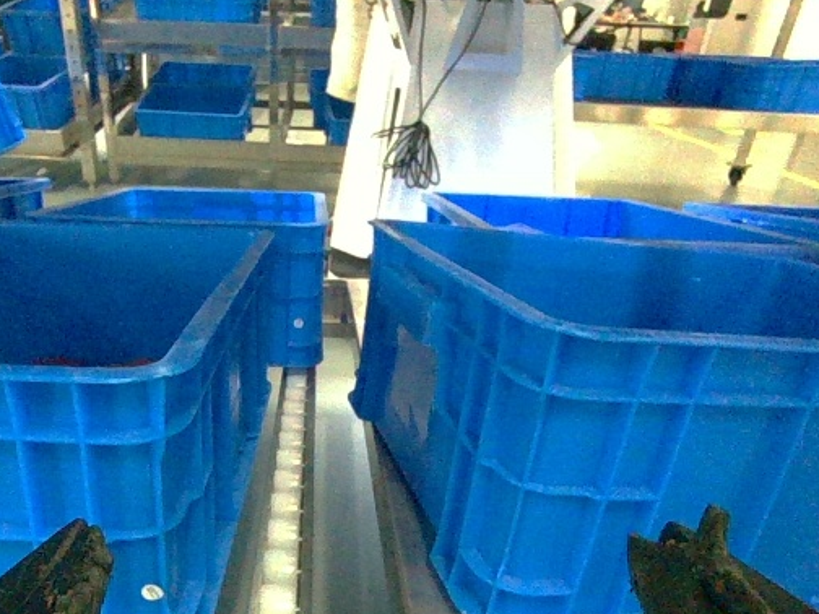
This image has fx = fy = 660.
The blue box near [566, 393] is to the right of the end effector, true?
Yes.

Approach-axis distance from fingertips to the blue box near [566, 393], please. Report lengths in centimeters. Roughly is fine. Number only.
17

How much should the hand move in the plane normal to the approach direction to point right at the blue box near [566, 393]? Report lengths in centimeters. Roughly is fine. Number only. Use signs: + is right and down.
(9, 7)

